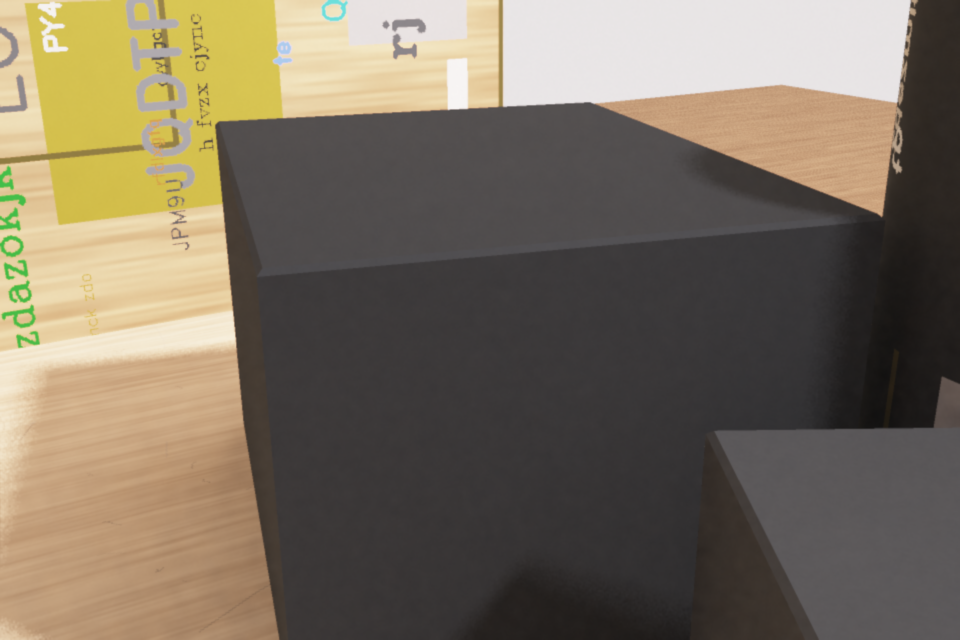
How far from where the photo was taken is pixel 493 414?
138 mm

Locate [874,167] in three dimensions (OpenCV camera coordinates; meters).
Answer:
(1.450, -0.560, 3.813)

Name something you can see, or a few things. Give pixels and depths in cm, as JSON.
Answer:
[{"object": "box", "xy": [517, 359], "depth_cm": 13.6}]

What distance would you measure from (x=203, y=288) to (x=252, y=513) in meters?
0.195

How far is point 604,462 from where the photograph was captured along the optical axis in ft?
0.477

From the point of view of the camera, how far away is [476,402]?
137mm

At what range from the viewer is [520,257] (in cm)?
13.1

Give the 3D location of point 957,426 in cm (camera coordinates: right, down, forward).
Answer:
(6.9, 1.5, 15.0)

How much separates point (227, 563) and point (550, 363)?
0.088 meters

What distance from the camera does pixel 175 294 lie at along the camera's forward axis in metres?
0.384

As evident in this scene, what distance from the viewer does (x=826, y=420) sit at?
154 mm

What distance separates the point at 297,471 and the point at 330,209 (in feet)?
0.128

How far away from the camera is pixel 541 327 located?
0.135m

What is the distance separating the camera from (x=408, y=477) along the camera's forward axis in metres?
0.138

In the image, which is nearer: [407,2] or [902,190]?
[902,190]

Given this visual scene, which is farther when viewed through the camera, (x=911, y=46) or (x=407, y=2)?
(x=407, y=2)

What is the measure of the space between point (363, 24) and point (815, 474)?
1.024 feet
